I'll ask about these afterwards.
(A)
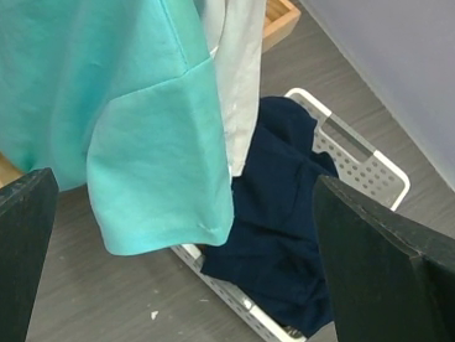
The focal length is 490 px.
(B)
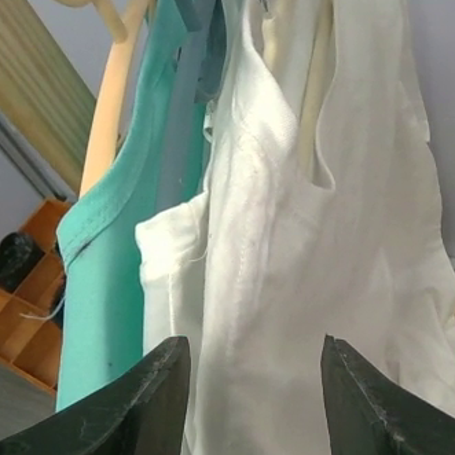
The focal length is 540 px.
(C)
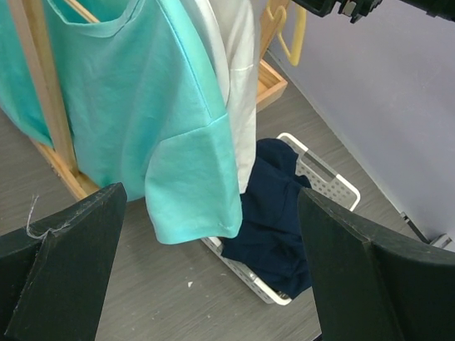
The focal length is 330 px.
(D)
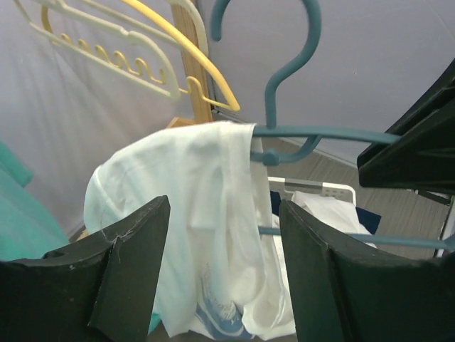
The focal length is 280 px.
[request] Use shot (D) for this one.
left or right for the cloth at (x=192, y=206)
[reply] left
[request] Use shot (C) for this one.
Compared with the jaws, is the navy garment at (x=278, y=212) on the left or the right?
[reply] right
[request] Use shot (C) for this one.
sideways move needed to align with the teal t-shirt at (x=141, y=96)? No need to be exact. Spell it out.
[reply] left: three inches
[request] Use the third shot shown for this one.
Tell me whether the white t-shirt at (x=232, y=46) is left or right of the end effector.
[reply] right
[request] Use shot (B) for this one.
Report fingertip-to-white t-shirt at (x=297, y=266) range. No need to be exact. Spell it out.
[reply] three inches
